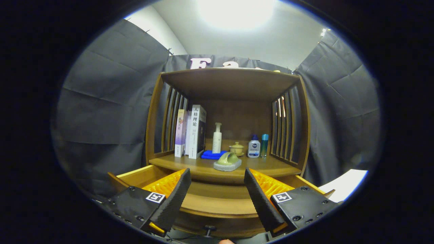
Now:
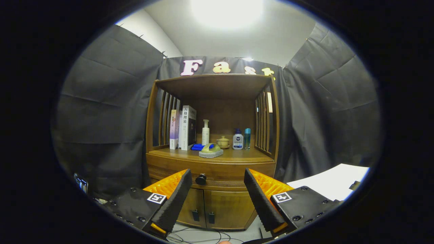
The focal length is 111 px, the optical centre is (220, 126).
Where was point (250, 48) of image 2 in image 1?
[259, 50]
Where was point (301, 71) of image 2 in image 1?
[313, 75]
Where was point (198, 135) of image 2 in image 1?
[207, 140]
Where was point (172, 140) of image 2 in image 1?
[178, 146]
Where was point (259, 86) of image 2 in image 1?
[281, 86]
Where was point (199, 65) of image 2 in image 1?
[207, 63]
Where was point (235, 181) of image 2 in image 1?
hidden
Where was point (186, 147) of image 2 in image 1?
[195, 155]
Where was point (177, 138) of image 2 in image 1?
[184, 144]
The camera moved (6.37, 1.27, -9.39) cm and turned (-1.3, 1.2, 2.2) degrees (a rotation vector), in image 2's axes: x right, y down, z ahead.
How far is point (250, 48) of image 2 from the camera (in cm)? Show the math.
Match in image 1: (259, 50)
Lens distortion: too large to triangulate
Depth: about 200.8 cm
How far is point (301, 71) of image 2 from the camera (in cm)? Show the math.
Match in image 1: (313, 75)
Lens distortion: too large to triangulate
Depth: about 93.4 cm
